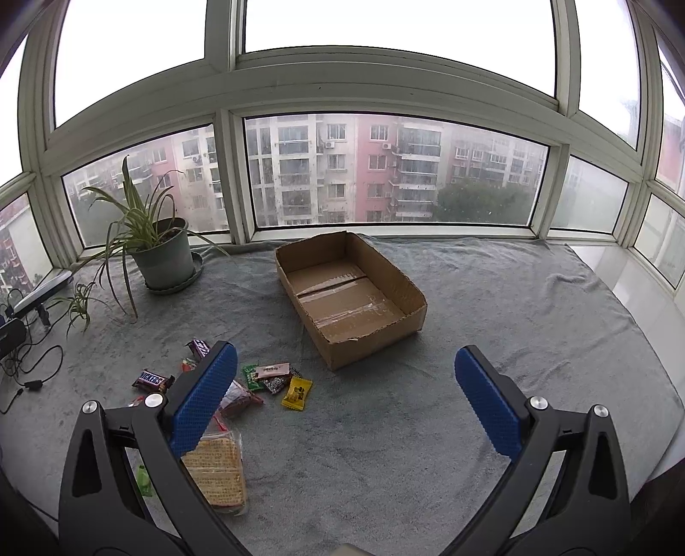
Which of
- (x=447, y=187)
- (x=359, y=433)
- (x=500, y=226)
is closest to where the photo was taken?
(x=359, y=433)

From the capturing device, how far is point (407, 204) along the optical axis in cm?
63.8

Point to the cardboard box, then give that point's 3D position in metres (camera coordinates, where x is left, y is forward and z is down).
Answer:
[350,295], at (-0.012, 0.468, 0.045)

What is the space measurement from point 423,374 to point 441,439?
10.0 centimetres

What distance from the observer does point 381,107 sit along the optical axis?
46.5 cm

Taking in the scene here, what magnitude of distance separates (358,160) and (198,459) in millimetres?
612

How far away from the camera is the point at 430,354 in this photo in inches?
14.30

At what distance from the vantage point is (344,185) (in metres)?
0.600

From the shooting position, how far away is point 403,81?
0.403 m

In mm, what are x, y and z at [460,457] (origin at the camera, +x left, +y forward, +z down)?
(-138, 230, 222)

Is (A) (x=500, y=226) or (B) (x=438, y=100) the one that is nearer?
(B) (x=438, y=100)

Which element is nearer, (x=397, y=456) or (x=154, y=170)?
(x=397, y=456)

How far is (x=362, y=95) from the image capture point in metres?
0.421

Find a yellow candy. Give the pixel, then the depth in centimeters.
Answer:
[296, 393], 30.5 centimeters

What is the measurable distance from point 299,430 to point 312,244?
0.349 m

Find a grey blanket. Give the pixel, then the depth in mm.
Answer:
[385, 427], 274 mm

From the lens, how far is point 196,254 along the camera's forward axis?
1.830 feet

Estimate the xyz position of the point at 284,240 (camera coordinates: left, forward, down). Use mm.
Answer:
(141, 614, -71)

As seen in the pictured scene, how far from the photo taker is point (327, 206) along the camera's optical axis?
0.625m

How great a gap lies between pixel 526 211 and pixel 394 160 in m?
0.470
